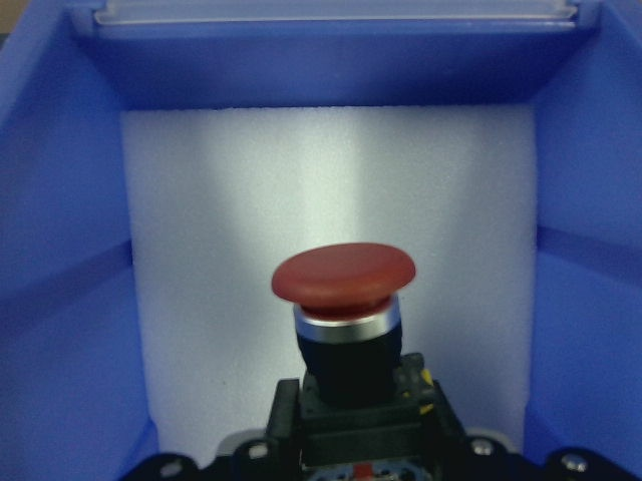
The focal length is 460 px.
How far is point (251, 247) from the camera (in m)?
0.200
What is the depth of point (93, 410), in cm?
15.8
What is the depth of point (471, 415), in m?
0.217
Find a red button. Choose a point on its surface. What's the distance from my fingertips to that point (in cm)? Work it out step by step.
Where the fingertips would meet: at (358, 411), depth ≈ 16.0 cm
Red button: at (339, 280), depth ≈ 12.6 cm
Forward = object depth − fingertip depth = 12.6 − 16.0 = -3.4 cm
Right of the fingertips ≈ -0.7 cm
Down from the fingertips ≈ -4.8 cm
Total distance = √(forward² + right² + down²) = √((-3.4)² + (-0.7)² + (-4.8)²) = 5.9 cm
